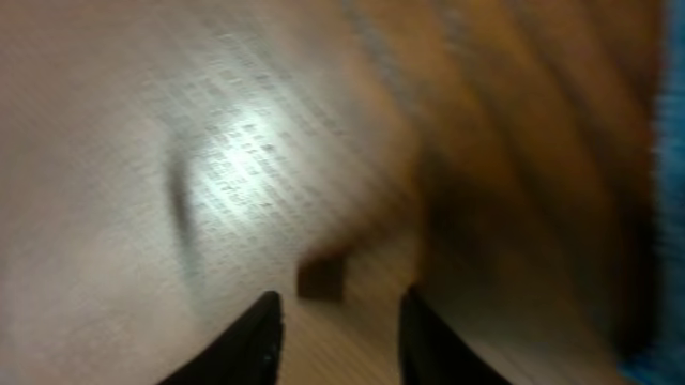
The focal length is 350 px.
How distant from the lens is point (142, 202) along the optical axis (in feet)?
0.344

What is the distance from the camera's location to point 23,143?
0.349 feet

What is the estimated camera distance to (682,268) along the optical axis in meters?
0.075

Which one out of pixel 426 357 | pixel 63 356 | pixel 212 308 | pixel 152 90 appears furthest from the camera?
pixel 63 356

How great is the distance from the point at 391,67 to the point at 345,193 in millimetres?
32

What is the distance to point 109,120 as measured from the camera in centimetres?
9.6

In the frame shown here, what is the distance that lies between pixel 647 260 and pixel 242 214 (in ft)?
0.328

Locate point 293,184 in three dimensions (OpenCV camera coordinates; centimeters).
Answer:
(-1.2, -0.2, 9.1)

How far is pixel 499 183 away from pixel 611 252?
0.031 meters

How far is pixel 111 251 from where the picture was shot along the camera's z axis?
0.380 feet

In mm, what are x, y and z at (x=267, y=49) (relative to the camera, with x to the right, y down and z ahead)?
(-17, -32, 79)

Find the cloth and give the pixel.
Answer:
[675, 203]

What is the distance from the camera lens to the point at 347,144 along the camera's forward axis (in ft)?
0.275

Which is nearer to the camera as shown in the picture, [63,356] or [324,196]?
[324,196]

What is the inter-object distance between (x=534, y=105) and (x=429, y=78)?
2.2 cm

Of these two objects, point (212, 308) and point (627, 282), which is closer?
point (627, 282)

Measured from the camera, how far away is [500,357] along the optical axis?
0.097m

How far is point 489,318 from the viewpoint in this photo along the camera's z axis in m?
0.093
